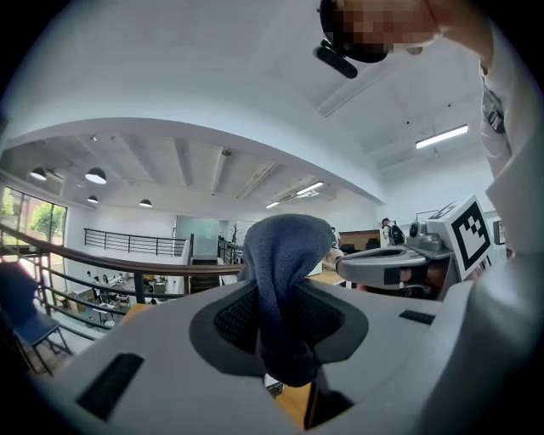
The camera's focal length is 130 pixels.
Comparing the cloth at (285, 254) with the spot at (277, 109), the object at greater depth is the spot at (277, 109).
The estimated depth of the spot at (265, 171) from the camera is 13.2 ft.
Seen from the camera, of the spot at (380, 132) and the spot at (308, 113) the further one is the spot at (380, 132).
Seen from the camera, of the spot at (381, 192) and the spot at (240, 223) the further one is the spot at (240, 223).
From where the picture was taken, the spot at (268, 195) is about 21.2 ft away.
